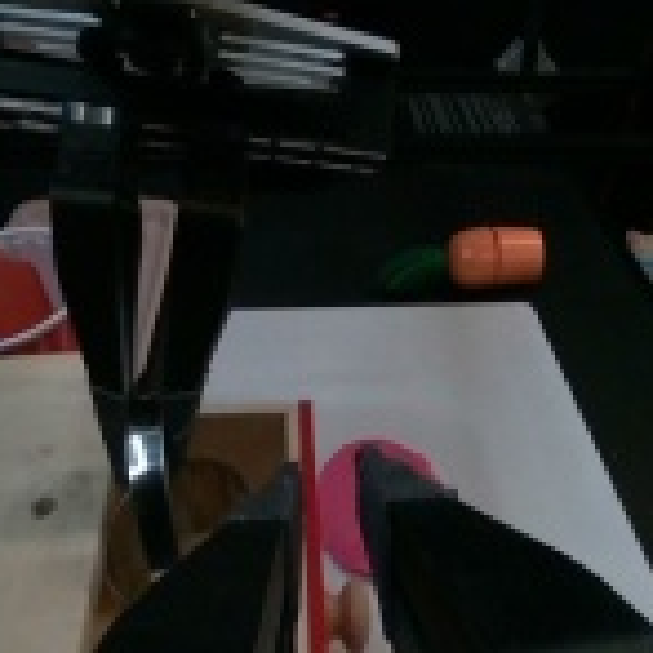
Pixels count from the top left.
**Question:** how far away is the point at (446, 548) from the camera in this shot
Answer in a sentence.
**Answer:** From where the picture was taken, the point at (446, 548) is about 9.8 cm away.

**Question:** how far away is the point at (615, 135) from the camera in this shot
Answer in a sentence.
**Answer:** From where the picture was taken, the point at (615, 135) is about 80.1 cm away.

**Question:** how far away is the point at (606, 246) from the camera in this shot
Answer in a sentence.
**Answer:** From where the picture was taken, the point at (606, 246) is about 64.2 cm away.

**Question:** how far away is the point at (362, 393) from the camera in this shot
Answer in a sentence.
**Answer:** From where the picture was taken, the point at (362, 393) is about 48.5 cm away.

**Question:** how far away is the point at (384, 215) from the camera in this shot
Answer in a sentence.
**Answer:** From where the picture was taken, the point at (384, 215) is about 66.3 cm away.

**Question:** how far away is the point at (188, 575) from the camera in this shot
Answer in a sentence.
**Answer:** From where the picture was taken, the point at (188, 575) is about 9.6 cm away.

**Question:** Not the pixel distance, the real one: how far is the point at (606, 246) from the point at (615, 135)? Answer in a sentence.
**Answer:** The actual distance between the point at (606, 246) and the point at (615, 135) is close to 20.6 cm.

